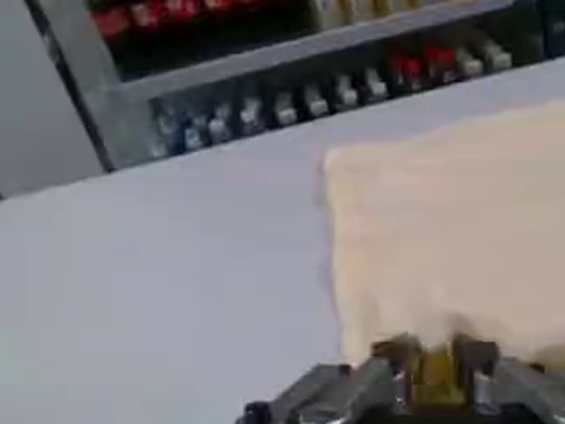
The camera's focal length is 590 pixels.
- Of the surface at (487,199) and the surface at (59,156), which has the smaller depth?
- The surface at (487,199)
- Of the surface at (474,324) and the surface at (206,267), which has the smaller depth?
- The surface at (474,324)
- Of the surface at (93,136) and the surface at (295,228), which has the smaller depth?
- The surface at (295,228)
